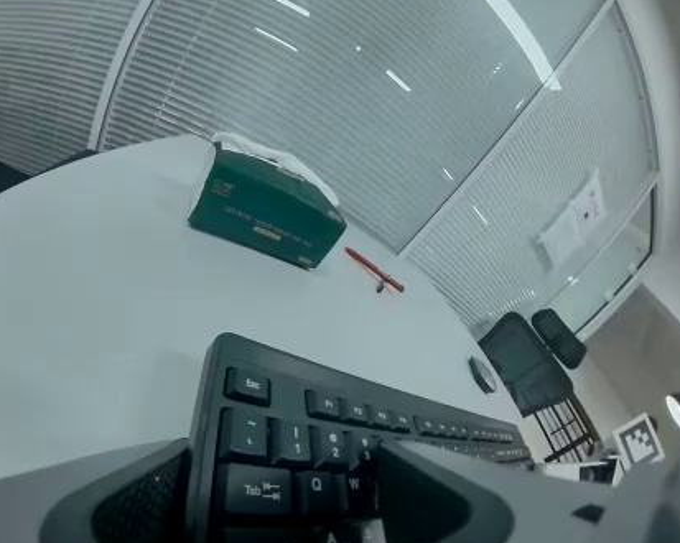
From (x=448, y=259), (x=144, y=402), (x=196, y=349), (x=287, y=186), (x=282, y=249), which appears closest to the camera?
(x=144, y=402)

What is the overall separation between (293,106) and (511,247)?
3.303 feet

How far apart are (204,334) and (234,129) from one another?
673mm

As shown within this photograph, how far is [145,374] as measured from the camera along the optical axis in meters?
0.091

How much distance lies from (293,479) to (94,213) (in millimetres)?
241

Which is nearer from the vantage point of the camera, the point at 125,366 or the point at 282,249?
the point at 125,366

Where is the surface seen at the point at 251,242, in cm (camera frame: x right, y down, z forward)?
(-9.2, -3.3, 25.4)

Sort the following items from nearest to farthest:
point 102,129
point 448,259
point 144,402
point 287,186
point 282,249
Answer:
point 144,402 → point 287,186 → point 282,249 → point 102,129 → point 448,259

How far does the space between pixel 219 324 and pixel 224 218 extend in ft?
0.396

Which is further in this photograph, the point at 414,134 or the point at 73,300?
the point at 414,134

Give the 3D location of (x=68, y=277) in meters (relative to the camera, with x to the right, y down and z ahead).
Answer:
(-0.157, -0.006, 0.094)

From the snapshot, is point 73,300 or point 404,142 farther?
point 404,142

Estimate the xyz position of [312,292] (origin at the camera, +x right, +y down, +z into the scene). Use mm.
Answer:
(-31, 22, 275)

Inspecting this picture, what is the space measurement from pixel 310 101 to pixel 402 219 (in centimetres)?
46.7

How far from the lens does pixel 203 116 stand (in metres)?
0.573

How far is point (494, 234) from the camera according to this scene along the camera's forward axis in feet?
3.253

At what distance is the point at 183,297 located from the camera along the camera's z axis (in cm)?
14.8

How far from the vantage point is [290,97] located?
61.1cm

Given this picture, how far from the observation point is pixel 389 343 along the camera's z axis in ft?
1.013

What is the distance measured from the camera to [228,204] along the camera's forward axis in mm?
219

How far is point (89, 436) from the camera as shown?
0.052 metres

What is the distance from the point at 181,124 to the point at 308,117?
342 mm

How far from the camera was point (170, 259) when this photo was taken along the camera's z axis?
0.167 meters
